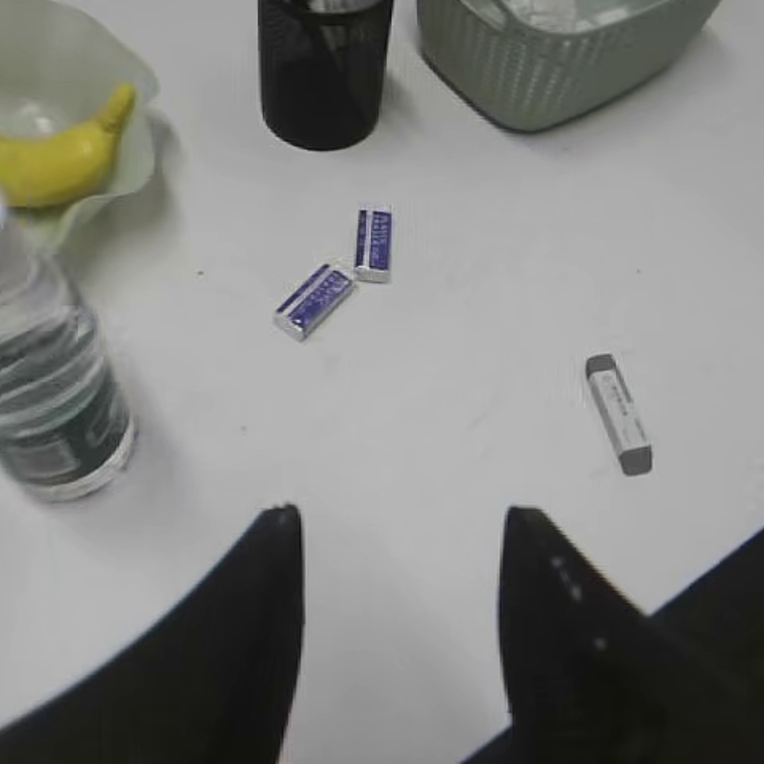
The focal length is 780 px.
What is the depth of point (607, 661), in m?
0.08
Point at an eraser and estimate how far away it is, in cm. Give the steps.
Location: (315, 300)
Edges: (283, 331), (343, 271)
Size in the image = sqrt((343 - 283)^2 + (331 - 271)^2) = 85 px
Physical size: about 4.8 cm
Distance from the camera = focal length * physical size / size in the image = 780 * 4.8 / 85 = 44.0 cm
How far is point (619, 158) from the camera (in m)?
0.52
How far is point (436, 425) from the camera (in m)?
0.40
